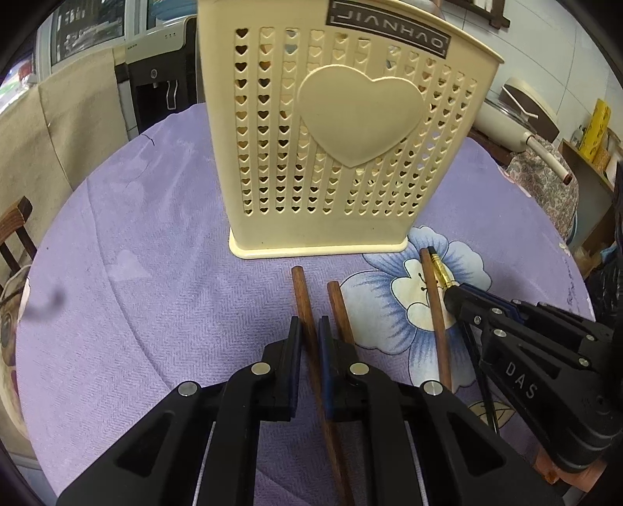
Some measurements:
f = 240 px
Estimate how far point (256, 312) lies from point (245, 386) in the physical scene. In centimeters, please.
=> About 6.7 centimeters.
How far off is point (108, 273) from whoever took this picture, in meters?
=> I'd say 0.131 meters.
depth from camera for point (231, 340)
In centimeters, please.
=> About 12.1 centimeters.
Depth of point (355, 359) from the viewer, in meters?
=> I'd estimate 0.089 meters.
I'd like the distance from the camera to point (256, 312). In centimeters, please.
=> It's about 13.3 centimeters away.
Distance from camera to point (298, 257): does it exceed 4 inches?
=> yes
